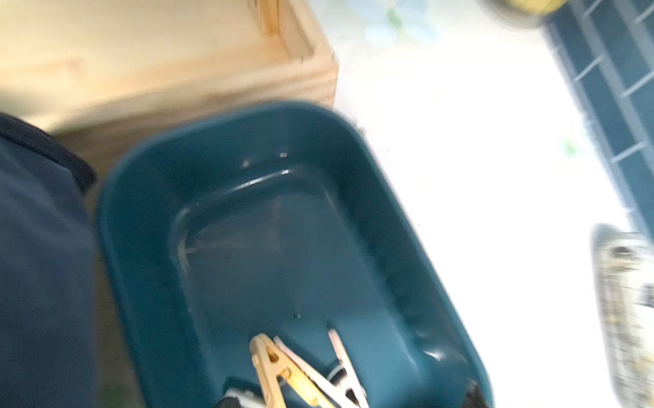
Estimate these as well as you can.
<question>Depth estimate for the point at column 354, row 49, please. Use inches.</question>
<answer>13 in.</answer>
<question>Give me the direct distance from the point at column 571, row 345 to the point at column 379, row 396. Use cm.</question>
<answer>About 19 cm, straight-line.</answer>
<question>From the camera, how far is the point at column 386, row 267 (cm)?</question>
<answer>It's about 22 cm away.</answer>
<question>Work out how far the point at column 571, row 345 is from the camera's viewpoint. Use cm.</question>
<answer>Depth: 24 cm.</answer>
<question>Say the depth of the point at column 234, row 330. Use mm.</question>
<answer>207 mm.</answer>
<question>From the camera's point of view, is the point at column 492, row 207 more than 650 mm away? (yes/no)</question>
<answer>No.</answer>
